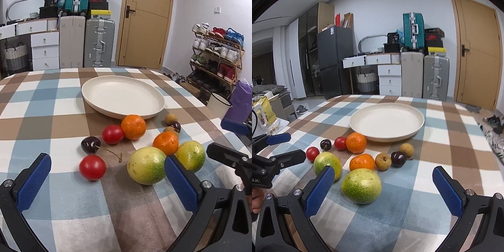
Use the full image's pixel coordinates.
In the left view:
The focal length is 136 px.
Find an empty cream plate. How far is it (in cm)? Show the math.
Location: (159, 107)
Edge pixels: (81, 91), (164, 104)
Span in the image = sqrt((164 - 81)**2 + (104 - 91)**2) = 84 px
Real span ~ 21.1 cm
Distance = focal length * real span / span in the image = 136 * 21.1 / 84 = 34.2 cm
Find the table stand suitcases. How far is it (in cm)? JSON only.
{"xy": [100, 43], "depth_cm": 156.0}
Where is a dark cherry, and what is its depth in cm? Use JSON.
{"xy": [90, 144], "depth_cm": 20.4}
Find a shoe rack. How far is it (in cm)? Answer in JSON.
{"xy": [216, 59], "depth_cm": 120.5}
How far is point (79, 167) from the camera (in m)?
0.169
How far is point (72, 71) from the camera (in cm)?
51.9
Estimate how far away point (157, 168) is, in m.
0.148
